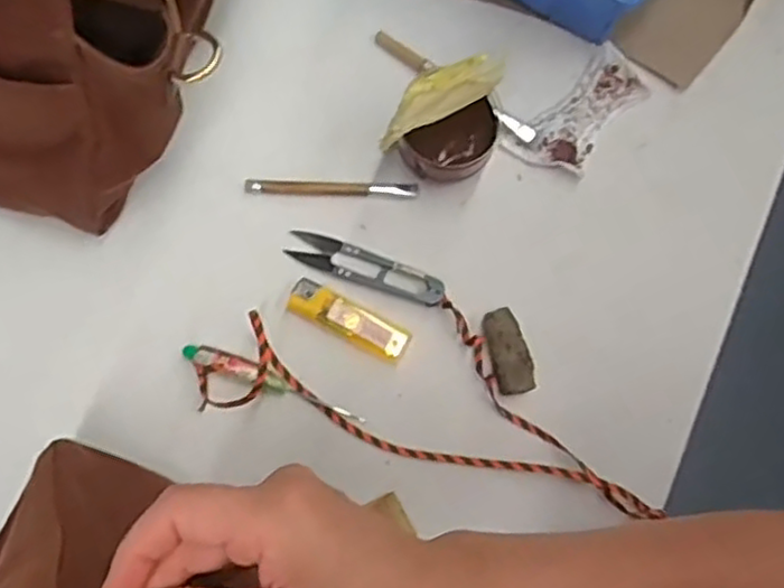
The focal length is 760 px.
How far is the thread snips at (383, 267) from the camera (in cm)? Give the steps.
Edge pixels: (291, 235), (445, 291)
True size ≈ 10.3 cm
Size in the image = sqrt((445 - 291)^2 + (291 - 235)^2) = 164 px
Distance = focal length * true size / size in the image = 760 * 10.3 / 164 = 47.7 cm
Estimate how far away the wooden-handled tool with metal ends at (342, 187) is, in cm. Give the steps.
Edge pixels: (244, 186), (419, 191)
True size ≈ 11.2 cm
Size in the image = sqrt((419 - 244)^2 + (191 - 186)^2) = 175 px
Distance = focal length * true size / size in the image = 760 * 11.2 / 175 = 48.6 cm
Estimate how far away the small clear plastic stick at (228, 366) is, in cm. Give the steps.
Edge pixels: (182, 352), (285, 384)
True size ≈ 6.6 cm
Size in the image = sqrt((285 - 182)^2 + (384 - 352)^2) = 108 px
Distance = focal length * true size / size in the image = 760 * 6.6 / 108 = 46.4 cm
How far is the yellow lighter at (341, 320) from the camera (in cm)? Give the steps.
Edge pixels: (291, 289), (405, 350)
True size ≈ 8.0 cm
Size in the image = sqrt((405 - 291)^2 + (350 - 289)^2) = 129 px
Distance = focal length * true size / size in the image = 760 * 8.0 / 129 = 47.1 cm
